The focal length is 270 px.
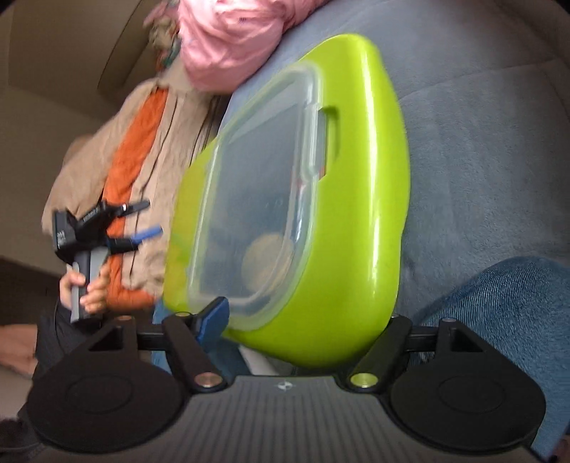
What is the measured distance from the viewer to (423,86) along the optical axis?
0.904ft

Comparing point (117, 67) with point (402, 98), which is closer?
point (402, 98)

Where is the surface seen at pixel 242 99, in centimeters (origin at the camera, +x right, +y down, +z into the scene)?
(-12.6, -40.0, 66.6)

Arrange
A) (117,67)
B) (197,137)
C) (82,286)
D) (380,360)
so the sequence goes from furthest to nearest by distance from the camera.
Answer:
(117,67) > (197,137) > (82,286) > (380,360)

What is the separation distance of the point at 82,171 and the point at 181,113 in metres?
0.476

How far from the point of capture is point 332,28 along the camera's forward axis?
1.608 ft

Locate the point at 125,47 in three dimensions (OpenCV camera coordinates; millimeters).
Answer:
(-1360, -1643, 1469)

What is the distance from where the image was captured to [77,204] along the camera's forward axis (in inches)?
32.14

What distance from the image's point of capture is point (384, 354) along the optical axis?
0.068 metres

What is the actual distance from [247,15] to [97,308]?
0.711 meters

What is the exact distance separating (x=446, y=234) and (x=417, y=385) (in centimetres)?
21.5

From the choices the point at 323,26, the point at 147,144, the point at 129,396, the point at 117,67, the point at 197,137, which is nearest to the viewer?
the point at 129,396

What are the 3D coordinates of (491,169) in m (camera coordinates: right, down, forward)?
(0.204, -0.072, 0.200)

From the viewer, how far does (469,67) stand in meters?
0.229

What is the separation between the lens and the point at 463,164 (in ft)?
0.733

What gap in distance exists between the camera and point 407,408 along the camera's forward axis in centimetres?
4.6

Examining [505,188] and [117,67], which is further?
[117,67]

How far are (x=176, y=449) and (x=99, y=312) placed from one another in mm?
363

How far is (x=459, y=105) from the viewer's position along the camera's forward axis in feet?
0.765

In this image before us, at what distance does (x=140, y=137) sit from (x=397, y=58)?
87.9cm

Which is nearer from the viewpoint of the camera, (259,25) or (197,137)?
(259,25)

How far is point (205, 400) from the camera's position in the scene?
5.0 cm

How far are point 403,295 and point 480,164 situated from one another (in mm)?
160
